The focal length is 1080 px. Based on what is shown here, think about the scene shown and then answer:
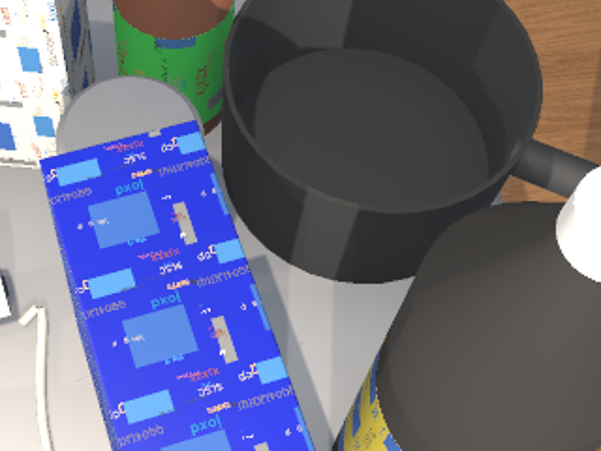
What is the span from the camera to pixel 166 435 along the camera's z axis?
1.250ft

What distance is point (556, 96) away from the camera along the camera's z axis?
1453mm

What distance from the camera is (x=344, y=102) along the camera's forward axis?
2.225ft

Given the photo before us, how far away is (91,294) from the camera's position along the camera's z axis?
0.401 metres

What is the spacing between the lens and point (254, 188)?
58.6cm
